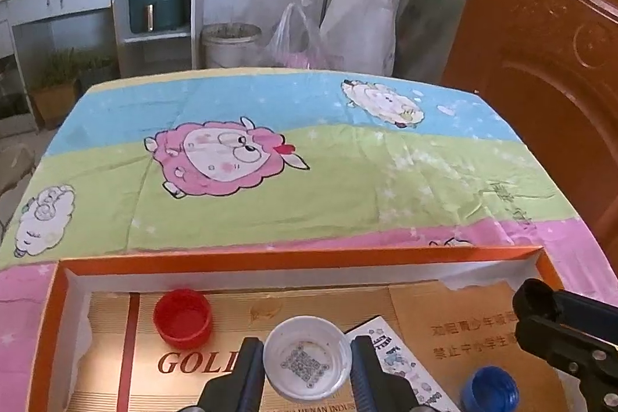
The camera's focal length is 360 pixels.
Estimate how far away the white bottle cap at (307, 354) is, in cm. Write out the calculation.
True span ≈ 3.1 cm
Edge pixels: (307, 315), (307, 402)
Span in pixels = 402 - 315 = 87 px
Distance = focal length × true span / span in pixels = 360 × 3.1 / 87 = 12.8 cm
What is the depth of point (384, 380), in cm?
9.5
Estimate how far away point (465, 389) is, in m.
0.16
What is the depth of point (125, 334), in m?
0.17
